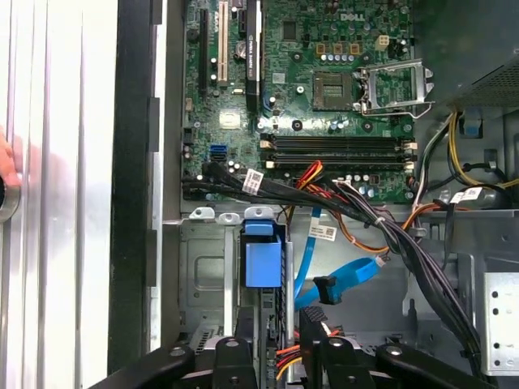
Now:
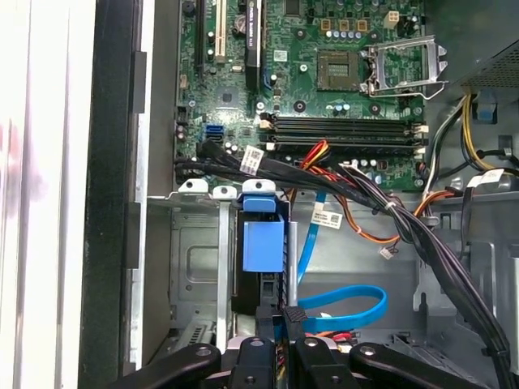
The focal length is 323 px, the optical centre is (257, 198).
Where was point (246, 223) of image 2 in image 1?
[247, 244]
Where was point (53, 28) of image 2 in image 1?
[68, 55]
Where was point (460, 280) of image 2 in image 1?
[441, 290]
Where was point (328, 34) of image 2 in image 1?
[323, 57]
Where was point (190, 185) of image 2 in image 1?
[199, 212]
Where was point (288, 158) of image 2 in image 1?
[286, 175]
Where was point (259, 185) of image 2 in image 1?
[258, 212]
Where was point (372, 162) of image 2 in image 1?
[365, 177]
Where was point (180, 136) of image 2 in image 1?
[186, 156]
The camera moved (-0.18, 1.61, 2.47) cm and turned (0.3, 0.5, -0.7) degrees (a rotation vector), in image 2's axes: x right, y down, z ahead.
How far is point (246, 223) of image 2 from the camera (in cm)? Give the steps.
Match in image 1: (247, 244)
Lens distortion: small
Corrected for the turn = (247, 244) rotated by (-0.3, -0.5, 0.7) degrees = (244, 246)
Disparity in y = 246 - 223 = 23 px
Pixels from centre = 246 - 198 = 48 px
Depth = (focal length · move down - pixels from centre · move ahead) / disparity = (323 · 1.61 - 48 · 2.47) / 23 = (520.03 - 118.56) / 23 = 401.47 / 23 = 17.5 cm
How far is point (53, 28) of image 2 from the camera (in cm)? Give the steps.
Match in image 1: (68, 55)
Lens distortion: small
Corrected for the turn = (68, 55) rotated by (-0.3, -0.5, 0.7) degrees = (66, 54)
Disparity in y = 54 - 28 = 26 px
Pixels from centre = 54 - 198 = -144 px
Depth = (focal length · move down - pixels from centre · move ahead) / disparity = (323 · 1.61 - (-144) · 2.47) / 26 = (520.03 - (-355.68)) / 26 = 875.71 / 26 = 33.7 cm
